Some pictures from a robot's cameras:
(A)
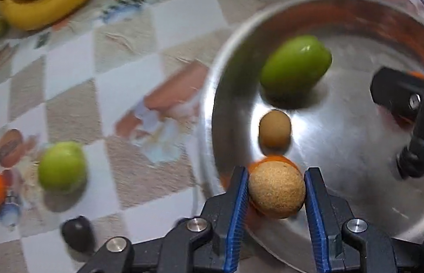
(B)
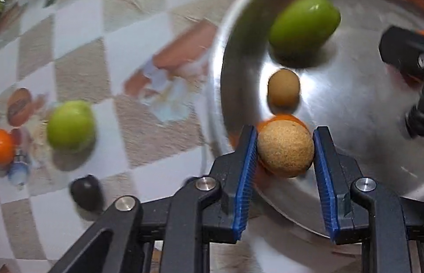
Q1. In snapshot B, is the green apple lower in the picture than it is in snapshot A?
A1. no

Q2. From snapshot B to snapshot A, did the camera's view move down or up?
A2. up

